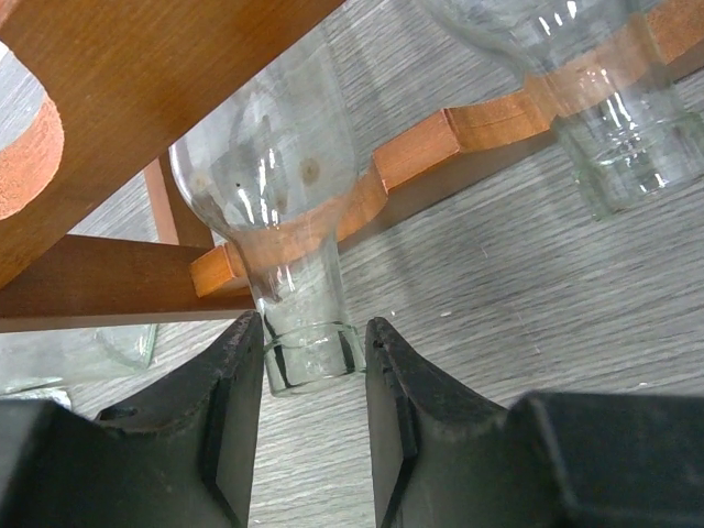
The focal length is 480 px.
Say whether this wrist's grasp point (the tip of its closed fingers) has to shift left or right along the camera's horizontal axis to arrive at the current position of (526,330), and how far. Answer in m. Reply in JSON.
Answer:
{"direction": "right", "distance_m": 0.072}

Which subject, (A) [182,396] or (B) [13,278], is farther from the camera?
(B) [13,278]

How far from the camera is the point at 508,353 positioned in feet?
0.554

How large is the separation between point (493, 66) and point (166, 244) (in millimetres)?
142

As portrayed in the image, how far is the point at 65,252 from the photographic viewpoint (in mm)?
148

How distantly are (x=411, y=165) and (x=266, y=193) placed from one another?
1.76 inches

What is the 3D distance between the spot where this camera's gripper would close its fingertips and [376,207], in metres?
0.046

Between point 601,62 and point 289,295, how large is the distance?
0.101 m

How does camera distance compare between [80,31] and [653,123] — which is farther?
[653,123]

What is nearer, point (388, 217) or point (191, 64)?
point (191, 64)

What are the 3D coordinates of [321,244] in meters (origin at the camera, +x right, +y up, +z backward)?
(-0.009, 0.006, -0.142)

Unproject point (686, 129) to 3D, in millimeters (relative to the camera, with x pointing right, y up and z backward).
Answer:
(77, 31, -115)

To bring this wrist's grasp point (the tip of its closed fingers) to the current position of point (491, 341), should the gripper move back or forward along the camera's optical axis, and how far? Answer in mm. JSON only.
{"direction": "forward", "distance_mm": 23}

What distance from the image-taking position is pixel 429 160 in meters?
0.142

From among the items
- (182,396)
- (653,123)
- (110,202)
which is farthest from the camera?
(110,202)

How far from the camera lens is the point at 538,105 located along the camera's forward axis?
5.39 inches

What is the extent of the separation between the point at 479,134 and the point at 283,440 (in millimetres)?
156

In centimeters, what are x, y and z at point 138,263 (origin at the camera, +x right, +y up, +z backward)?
(-8.0, 0.0, -17.1)

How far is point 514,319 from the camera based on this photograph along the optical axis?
6.64 inches

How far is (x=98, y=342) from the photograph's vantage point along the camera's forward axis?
292mm

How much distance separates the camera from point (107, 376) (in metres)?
0.286

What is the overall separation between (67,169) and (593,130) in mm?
123

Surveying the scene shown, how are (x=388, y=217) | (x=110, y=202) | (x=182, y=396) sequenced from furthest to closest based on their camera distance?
1. (x=110, y=202)
2. (x=388, y=217)
3. (x=182, y=396)

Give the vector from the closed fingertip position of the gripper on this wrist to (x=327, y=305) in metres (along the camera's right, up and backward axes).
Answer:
(0.005, 0.007, 0.010)

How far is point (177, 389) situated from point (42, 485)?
0.161 ft

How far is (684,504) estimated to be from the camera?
31 mm

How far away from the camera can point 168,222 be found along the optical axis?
0.199m
